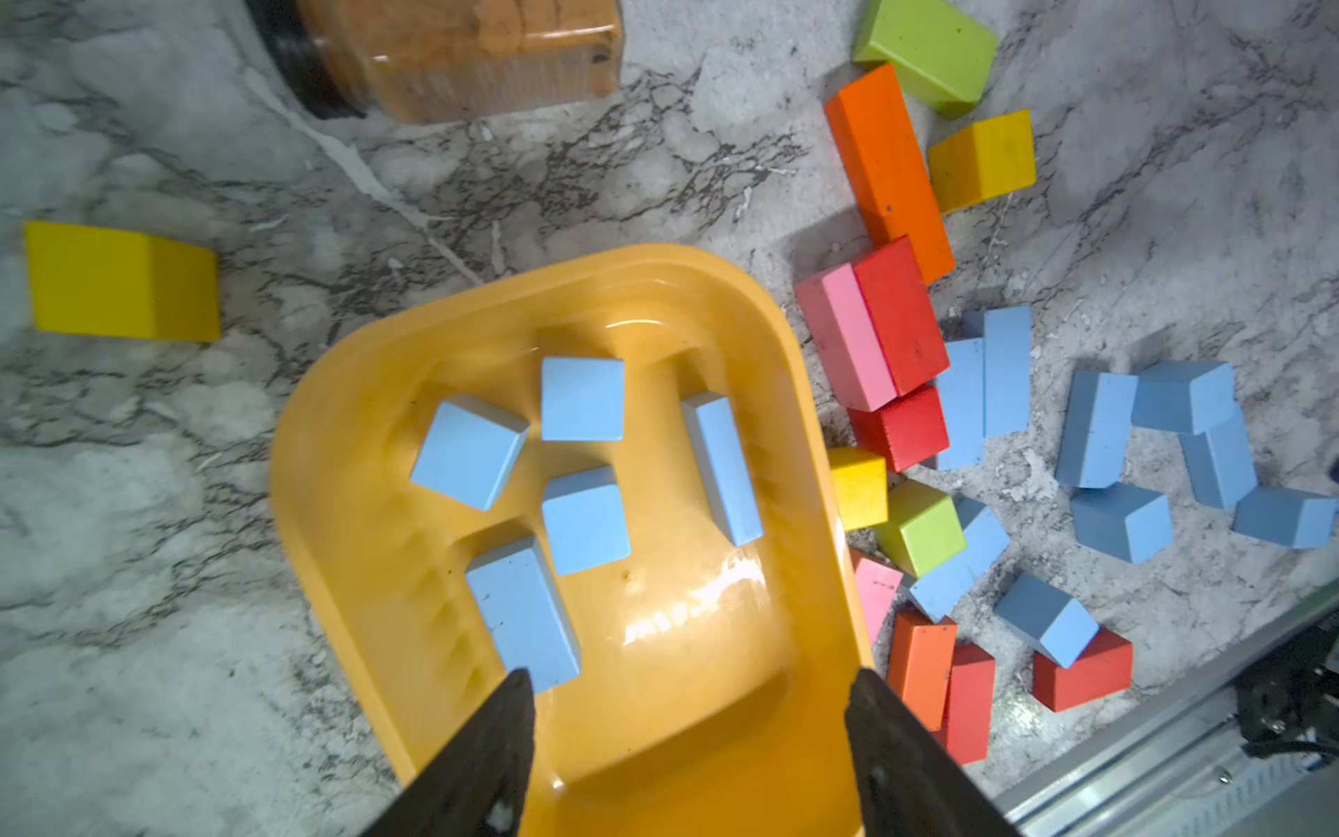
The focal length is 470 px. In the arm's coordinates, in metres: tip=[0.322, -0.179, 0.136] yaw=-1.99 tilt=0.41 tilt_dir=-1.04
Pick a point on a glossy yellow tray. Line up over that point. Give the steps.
Glossy yellow tray: pixel (694, 734)
Spot straight below the gripper: (627, 531)
Gap right in the picture ≈ 0.035 m
Gap up in the picture ≈ -0.113 m
Picture right, in the arm's axes = (cos(yaw), sin(yaw)) = (cos(-1.99), sin(-1.99)) = (-0.407, -0.913)
Picture up, in the arm's axes = (-sin(yaw), cos(yaw)) = (0.913, -0.407)
Move = gap right × picture right + gap up × picture up = 0.035 × (-0.407, -0.913) + (-0.113) × (0.913, -0.407) = (-0.117, 0.014) m
Goal = tip + move = (0.322, -0.179) + (-0.117, 0.014) = (0.205, -0.165) m
Distance to move = √((-0.117)² + 0.014²) = 0.118 m
Lined up to begin with (within 0.02 m)? 0.118 ≥ 0.02, so no
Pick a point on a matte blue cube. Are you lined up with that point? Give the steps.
Matte blue cube: pixel (476, 434)
Spot straight below the gripper: (627, 531)
Gap right in the picture ≈ -0.053 m
Gap up in the picture ≈ 0.038 m
Picture right, in the arm's axes = (cos(yaw), sin(yaw)) = (cos(-1.99), sin(-1.99)) = (-0.407, -0.913)
Picture up, in the arm's axes = (-sin(yaw), cos(yaw)) = (0.913, -0.407)
Move = gap right × picture right + gap up × picture up = -0.053 × (-0.407, -0.913) + 0.038 × (0.913, -0.407) = (0.056, 0.033) m
Goal = tip + move = (0.322, -0.179) + (0.056, 0.033) = (0.378, -0.146) m
Distance to move = √(0.056² + 0.033²) = 0.065 m
Lined up (within 0.02 m)? 0.065 ≥ 0.02, so no
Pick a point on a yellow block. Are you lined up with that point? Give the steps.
Yellow block: pixel (983, 164)
Spot straight below the gripper: (627, 531)
Gap right in the picture ≈ 0.153 m
Gap up in the picture ≈ 0.137 m
Picture right, in the arm's axes = (cos(yaw), sin(yaw)) = (cos(-1.99), sin(-1.99)) = (-0.407, -0.913)
Picture up, in the arm's axes = (-sin(yaw), cos(yaw)) = (0.913, -0.407)
Move = gap right × picture right + gap up × picture up = 0.153 × (-0.407, -0.913) + 0.137 × (0.913, -0.407) = (0.063, -0.195) m
Goal = tip + move = (0.322, -0.179) + (0.063, -0.195) = (0.385, -0.374) m
Distance to move = √(0.063² + (-0.195)²) = 0.205 m
Lined up (within 0.02 m)? 0.205 ≥ 0.02, so no
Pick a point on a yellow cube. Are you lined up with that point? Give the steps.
Yellow cube: pixel (137, 294)
Spot straight below the gripper: (627, 531)
Gap right in the picture ≈ -0.145 m
Gap up in the picture ≈ 0.081 m
Picture right, in the arm's axes = (cos(yaw), sin(yaw)) = (cos(-1.99), sin(-1.99)) = (-0.407, -0.913)
Picture up, in the arm's axes = (-sin(yaw), cos(yaw)) = (0.913, -0.407)
Move = gap right × picture right + gap up × picture up = -0.145 × (-0.407, -0.913) + 0.081 × (0.913, -0.407) = (0.133, 0.099) m
Goal = tip + move = (0.322, -0.179) + (0.133, 0.099) = (0.455, -0.080) m
Distance to move = √(0.133² + 0.099²) = 0.166 m
Lined up (within 0.02 m)? 0.166 ≥ 0.02, so no
